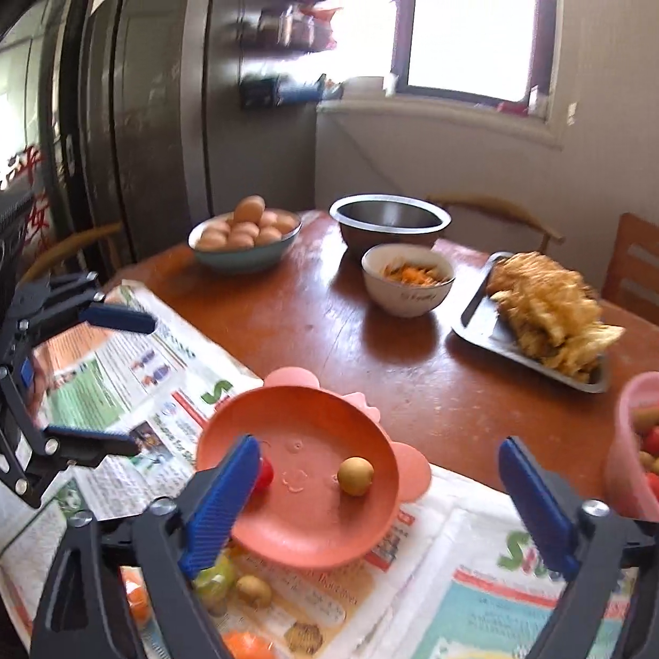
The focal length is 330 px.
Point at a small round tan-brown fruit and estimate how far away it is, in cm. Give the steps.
Location: (354, 473)
Edges: (337, 471), (371, 480)
Span in the image = √((371 − 337)² + (480 − 471)²) = 35 px
True span ≈ 2.4 cm
Distance from the camera = focal length × true span ÷ span in the image = 330 × 2.4 ÷ 35 = 22.6 cm
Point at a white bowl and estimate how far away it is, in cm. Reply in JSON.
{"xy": [401, 299], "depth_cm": 35.7}
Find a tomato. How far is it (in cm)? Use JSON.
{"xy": [650, 444], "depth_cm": 22.8}
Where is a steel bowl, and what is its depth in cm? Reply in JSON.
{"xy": [416, 215], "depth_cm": 53.8}
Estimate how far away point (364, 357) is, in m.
0.340
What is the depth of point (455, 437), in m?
0.272
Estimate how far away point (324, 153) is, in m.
1.122
